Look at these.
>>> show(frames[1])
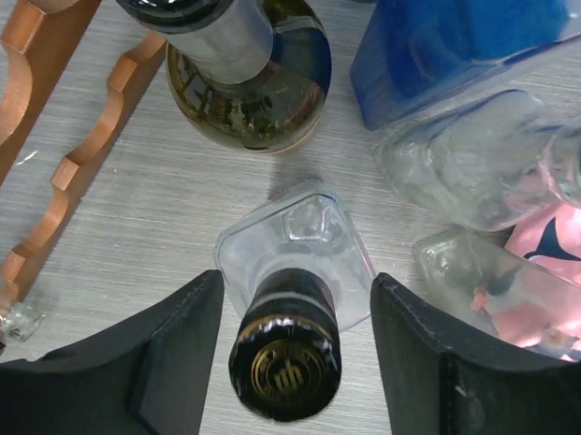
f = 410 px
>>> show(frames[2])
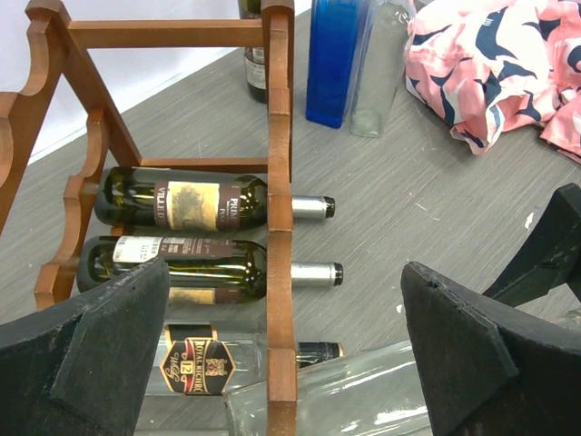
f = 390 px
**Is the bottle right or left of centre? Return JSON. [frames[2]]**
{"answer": "left"}

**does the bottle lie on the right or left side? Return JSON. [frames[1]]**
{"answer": "right"}

